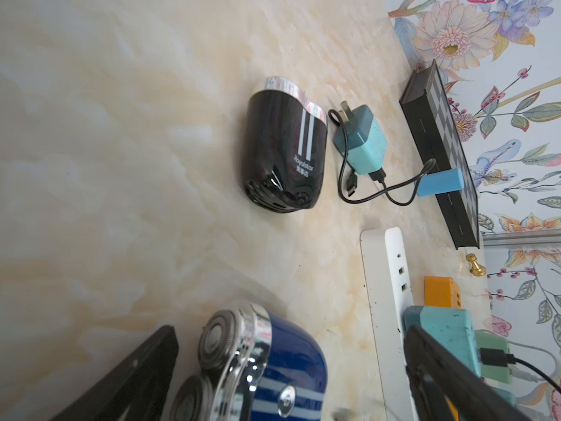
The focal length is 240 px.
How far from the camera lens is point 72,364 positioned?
0.083 metres

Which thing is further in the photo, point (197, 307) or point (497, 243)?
point (497, 243)

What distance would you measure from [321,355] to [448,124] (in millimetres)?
479

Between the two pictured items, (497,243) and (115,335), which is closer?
(115,335)

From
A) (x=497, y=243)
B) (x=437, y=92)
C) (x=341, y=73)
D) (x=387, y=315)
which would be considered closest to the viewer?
(x=387, y=315)

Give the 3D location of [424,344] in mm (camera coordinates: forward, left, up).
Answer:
(81, -51, -44)

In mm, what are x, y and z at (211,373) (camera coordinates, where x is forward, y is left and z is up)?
(86, 24, -54)

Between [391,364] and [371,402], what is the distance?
0.035 meters

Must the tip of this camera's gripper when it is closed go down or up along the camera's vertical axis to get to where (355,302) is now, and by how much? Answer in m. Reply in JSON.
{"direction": "down", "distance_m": 0.025}

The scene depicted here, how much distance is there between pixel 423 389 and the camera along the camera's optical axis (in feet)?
0.271

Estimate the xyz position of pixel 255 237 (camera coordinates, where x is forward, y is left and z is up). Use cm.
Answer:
(14.0, 1.5, -1.5)

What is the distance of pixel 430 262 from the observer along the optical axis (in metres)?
0.347

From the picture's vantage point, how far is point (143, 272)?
0.101 m

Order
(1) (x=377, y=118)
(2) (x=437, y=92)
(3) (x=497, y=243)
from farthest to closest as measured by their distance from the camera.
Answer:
(3) (x=497, y=243)
(2) (x=437, y=92)
(1) (x=377, y=118)

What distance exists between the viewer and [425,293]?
0.313 metres

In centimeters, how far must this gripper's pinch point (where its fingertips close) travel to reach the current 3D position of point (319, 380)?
2.8

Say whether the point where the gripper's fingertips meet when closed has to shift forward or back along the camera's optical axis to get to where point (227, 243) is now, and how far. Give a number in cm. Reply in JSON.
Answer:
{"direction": "forward", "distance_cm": 3.1}

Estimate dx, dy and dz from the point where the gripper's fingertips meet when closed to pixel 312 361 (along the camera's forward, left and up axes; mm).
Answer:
(10, -9, -14)

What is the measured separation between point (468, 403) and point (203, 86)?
0.162 m

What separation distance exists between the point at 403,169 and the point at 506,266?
2.337 ft

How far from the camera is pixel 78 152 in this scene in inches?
3.63

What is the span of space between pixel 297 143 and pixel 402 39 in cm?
47.0

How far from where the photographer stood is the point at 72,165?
3.57 inches

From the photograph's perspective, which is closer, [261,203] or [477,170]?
[261,203]

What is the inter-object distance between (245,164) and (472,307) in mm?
604

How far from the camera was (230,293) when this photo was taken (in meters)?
0.125

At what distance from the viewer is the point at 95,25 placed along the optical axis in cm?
10.2
